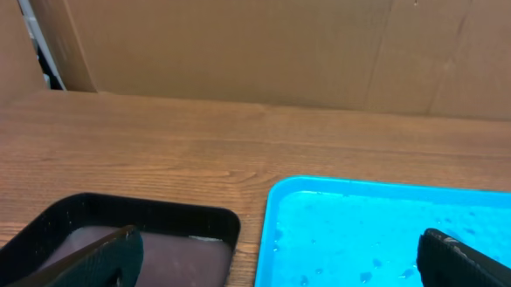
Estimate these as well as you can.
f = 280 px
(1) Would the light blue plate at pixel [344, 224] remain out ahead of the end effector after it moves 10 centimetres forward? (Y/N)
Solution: Y
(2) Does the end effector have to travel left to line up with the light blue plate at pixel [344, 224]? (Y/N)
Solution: N
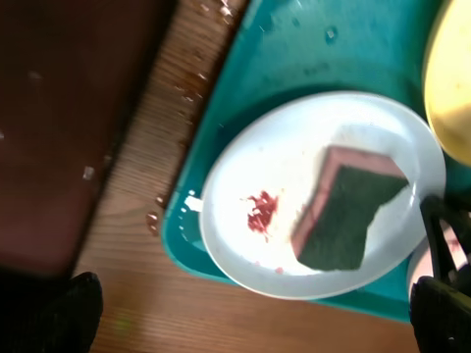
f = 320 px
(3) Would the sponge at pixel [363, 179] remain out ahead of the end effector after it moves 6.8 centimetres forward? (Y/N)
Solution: Y
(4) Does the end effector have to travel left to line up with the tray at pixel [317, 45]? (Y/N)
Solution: N
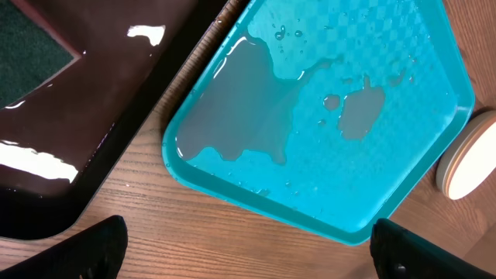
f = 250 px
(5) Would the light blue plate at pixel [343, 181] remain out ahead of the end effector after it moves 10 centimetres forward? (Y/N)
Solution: Y
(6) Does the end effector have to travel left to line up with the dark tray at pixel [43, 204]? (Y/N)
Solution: Y
